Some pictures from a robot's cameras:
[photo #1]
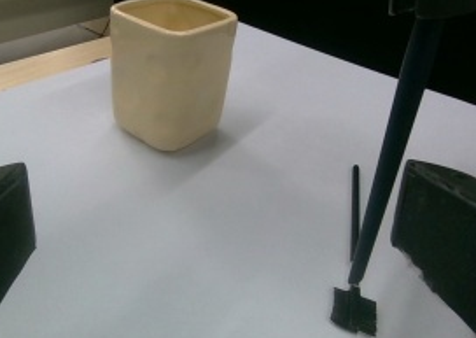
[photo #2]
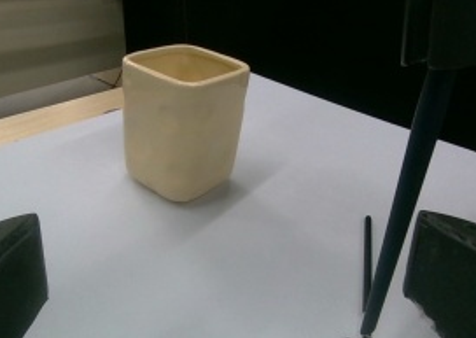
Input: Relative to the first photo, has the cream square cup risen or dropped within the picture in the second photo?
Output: dropped
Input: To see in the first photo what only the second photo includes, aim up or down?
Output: up
